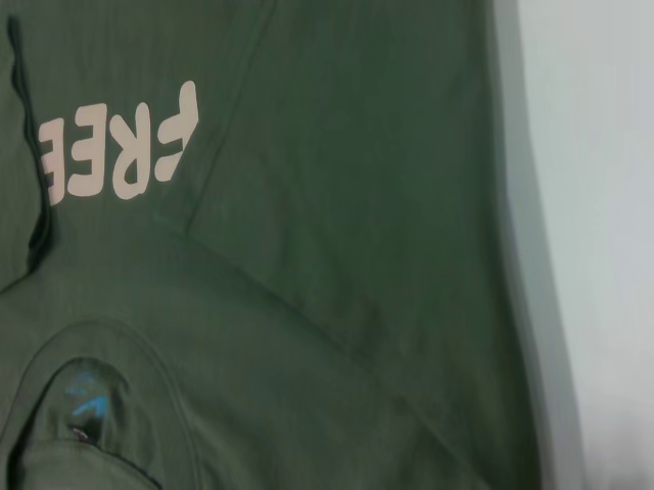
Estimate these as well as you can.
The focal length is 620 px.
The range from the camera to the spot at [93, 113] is 367 mm.
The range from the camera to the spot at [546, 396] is 200 mm.
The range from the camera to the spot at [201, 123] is 309 mm.
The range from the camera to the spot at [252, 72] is 290 mm.
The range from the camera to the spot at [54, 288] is 374 mm.
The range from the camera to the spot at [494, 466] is 207 mm.
